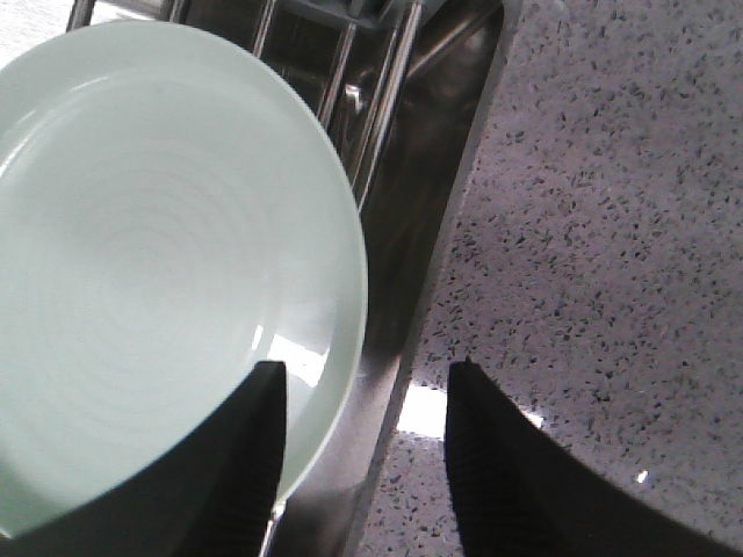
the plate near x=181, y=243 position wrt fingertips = 6.9 centimeters left; 0.1 centimeters up; 10.1 centimeters forward
